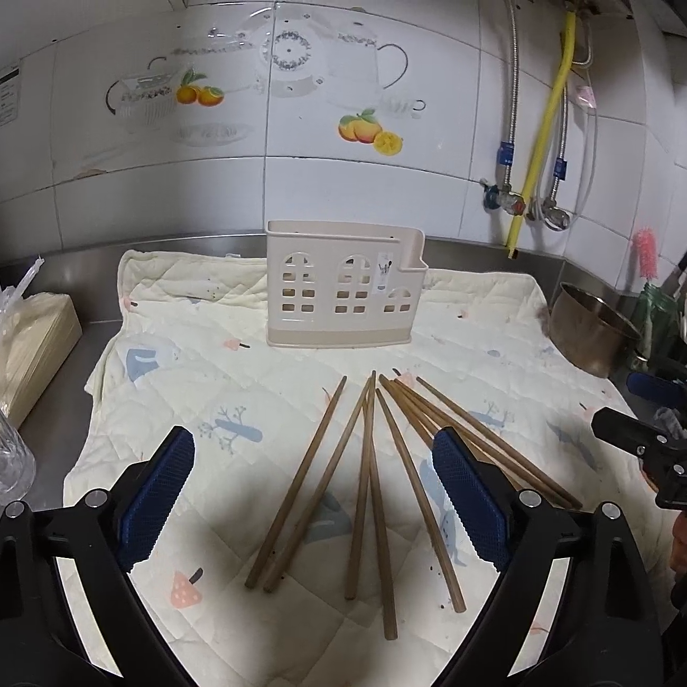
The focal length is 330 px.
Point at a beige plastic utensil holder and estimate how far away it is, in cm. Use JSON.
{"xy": [344, 286], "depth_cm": 36.2}
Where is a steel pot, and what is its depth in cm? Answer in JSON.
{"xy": [590, 328], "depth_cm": 36.0}
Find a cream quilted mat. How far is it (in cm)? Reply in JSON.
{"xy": [225, 381], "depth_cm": 33.7}
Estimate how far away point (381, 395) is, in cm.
33.3
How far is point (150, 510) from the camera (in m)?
0.07
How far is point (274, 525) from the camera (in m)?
0.21
